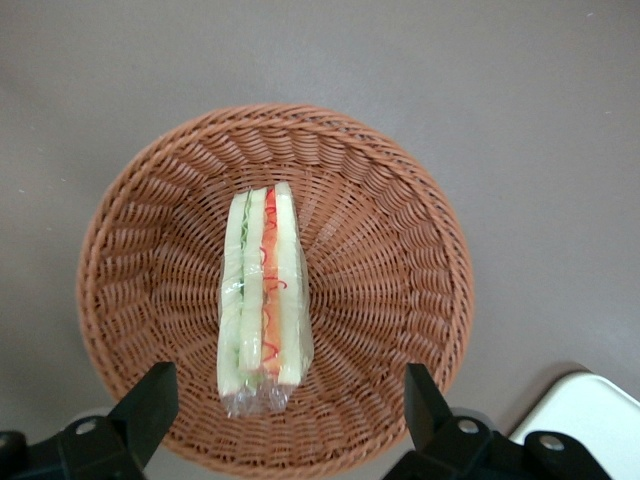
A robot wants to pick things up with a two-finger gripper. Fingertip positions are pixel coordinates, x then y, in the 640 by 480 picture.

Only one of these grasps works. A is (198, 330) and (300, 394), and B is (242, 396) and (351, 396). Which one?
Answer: A

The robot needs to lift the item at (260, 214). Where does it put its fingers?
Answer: [[203, 325], [322, 320]]

